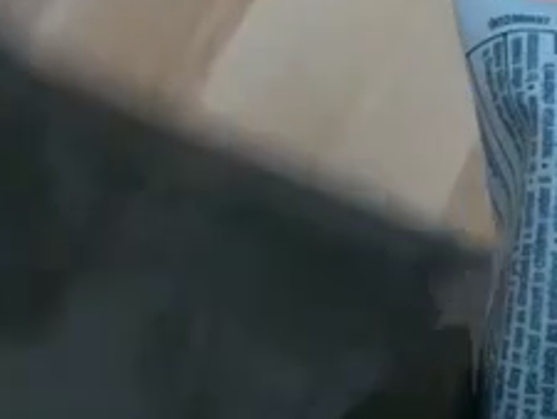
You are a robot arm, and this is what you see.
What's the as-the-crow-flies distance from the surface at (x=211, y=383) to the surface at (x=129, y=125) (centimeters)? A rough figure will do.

8cm

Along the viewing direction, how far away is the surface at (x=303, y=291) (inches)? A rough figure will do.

10in

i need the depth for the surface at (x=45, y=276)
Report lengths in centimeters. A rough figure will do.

24cm

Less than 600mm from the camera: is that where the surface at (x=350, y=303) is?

yes

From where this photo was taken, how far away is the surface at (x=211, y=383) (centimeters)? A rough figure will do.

25cm

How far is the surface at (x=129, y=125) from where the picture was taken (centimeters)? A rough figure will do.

24cm

